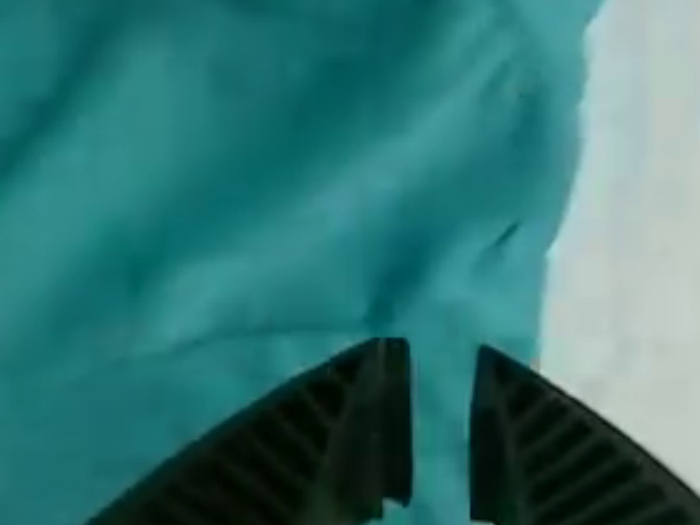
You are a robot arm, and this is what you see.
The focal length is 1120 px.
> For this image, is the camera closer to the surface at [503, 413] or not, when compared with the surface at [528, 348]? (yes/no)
Yes
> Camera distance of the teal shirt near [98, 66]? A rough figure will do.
Approx. 196mm
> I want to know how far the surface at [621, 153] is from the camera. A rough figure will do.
Approx. 196mm
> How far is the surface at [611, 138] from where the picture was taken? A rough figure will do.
Approx. 195mm
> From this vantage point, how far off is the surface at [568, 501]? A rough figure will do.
Approx. 104mm
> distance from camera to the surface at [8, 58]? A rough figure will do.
Approx. 200mm
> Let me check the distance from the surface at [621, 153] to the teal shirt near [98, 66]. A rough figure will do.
Approx. 91mm
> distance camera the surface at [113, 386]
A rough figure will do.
Approx. 215mm
